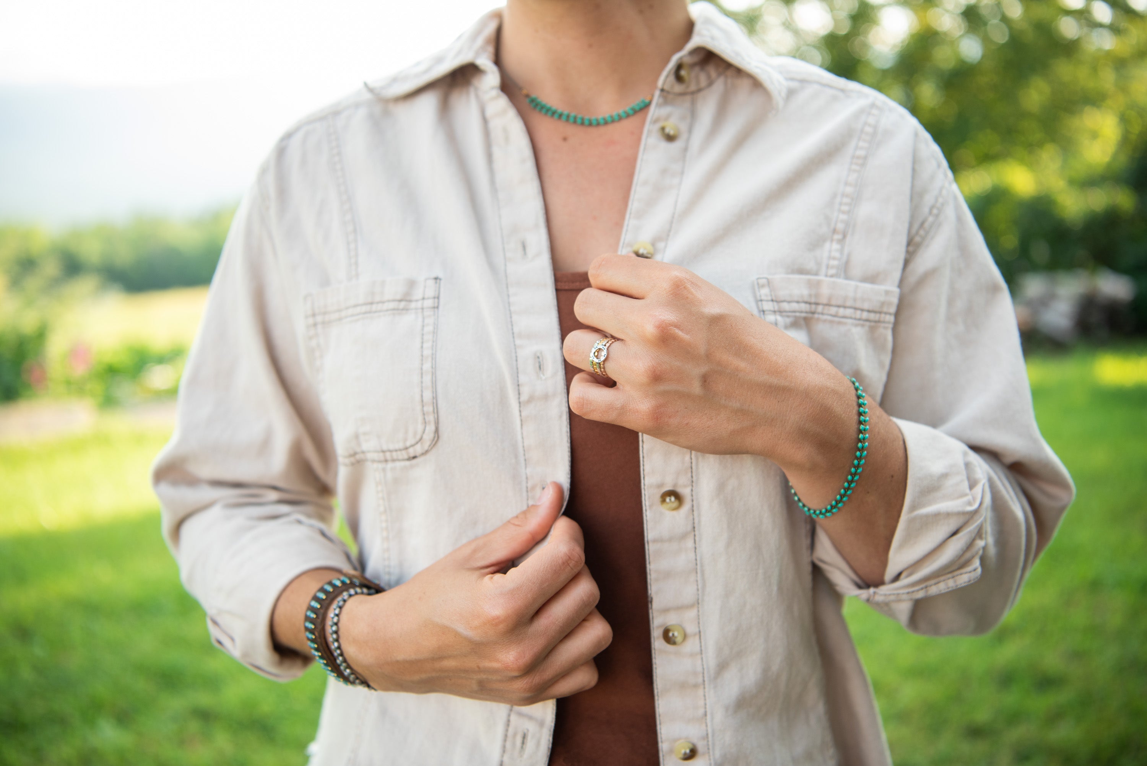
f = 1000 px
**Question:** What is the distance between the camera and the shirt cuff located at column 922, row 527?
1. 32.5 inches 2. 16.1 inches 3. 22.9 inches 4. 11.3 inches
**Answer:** 3.

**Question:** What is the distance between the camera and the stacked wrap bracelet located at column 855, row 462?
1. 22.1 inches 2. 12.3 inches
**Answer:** 1.

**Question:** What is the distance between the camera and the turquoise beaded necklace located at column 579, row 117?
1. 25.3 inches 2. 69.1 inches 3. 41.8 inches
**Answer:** 1.

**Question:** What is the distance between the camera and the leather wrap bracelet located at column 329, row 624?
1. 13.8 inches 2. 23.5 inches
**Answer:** 2.

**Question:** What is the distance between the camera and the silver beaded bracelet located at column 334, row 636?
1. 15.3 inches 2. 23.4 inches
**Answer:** 2.

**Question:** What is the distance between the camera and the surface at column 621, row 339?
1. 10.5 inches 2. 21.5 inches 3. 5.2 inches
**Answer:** 2.

